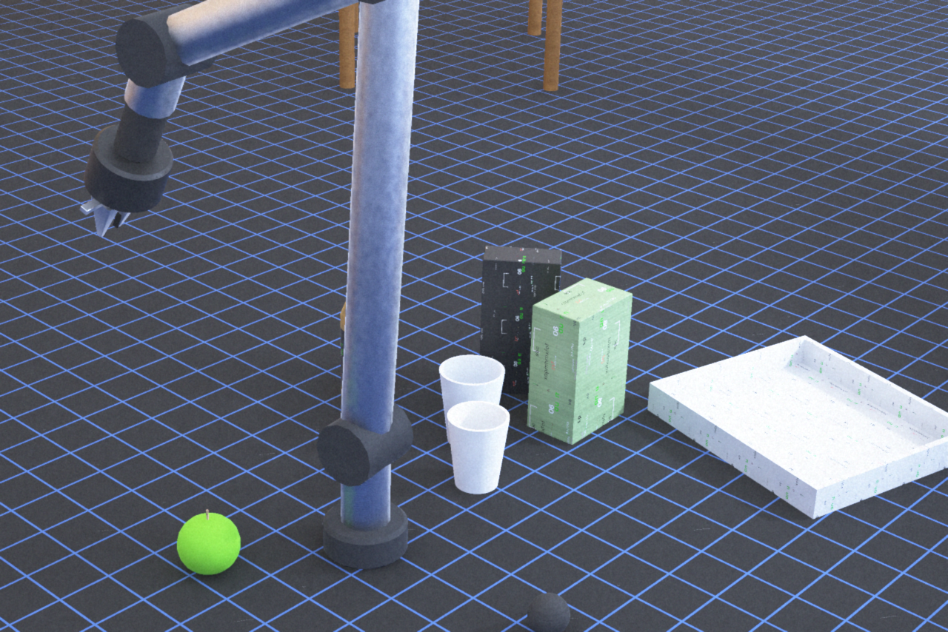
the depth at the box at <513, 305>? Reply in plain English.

Around 1.86 metres.

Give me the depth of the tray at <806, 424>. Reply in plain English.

Around 1.86 metres.

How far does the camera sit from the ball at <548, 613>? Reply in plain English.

The ball at <548, 613> sits about 1.47 metres away.

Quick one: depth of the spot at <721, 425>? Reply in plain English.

1.78 metres.

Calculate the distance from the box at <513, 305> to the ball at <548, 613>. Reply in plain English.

I'd say 0.49 metres.

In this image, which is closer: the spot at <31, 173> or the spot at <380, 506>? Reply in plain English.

The spot at <380, 506> is closest.

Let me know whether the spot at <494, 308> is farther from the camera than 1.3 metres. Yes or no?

Yes.

